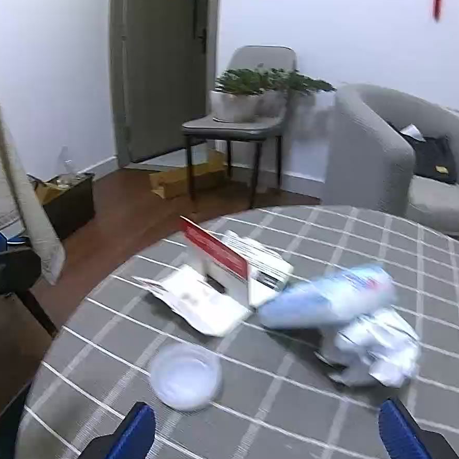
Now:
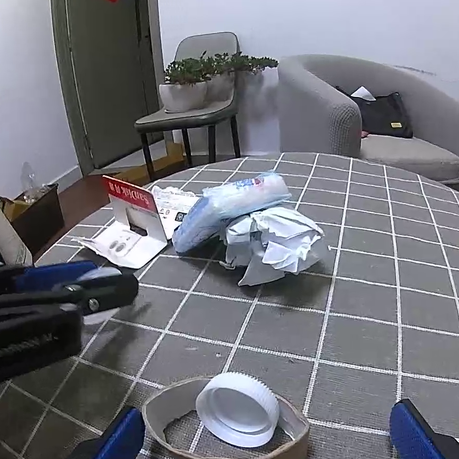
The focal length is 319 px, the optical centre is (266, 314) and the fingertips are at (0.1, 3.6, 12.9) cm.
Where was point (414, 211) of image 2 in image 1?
out of view
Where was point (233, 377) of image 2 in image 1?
out of view
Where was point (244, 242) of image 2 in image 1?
[356, 350]
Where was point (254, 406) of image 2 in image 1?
out of view
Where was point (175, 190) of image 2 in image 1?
[254, 243]
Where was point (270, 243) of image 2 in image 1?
[379, 355]
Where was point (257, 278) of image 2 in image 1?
[355, 380]
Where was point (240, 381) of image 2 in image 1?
out of view
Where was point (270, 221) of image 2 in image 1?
[382, 331]
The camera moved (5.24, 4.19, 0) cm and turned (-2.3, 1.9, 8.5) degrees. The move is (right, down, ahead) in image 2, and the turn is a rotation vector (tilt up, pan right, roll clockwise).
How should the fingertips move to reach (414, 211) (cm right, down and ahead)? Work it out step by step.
In image 1: out of view, so can't triangulate
Estimated depth ≈ 25.7 cm
Right of the camera ≈ 13.5 cm
Down from the camera ≈ -9.4 cm
From the fingertips = (right, down, depth) - fingertips = (13.5, -9.4, 25.7) - (0.1, 3.6, 12.9) = (13.4, -13.0, 12.8) cm
Is that point where the fingertips would close? no
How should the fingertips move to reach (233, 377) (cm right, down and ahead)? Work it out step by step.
In image 1: out of view, so can't triangulate
Estimated depth ≈ 11.2 cm
Right of the camera = (x - centre x) * depth / focal length = (233 - 266) * 11.2 / 319 = -1.2 cm
Down from the camera = (y - centre y) * depth / focal length = (377 - 314) * 11.2 / 319 = 2.2 cm
From the fingertips = (right, down, depth) - fingertips = (-1.2, 2.2, 11.2) - (0.1, 3.6, 12.9) = (-1.3, -1.4, -1.7) cm
Is that point where the fingertips would close? maybe
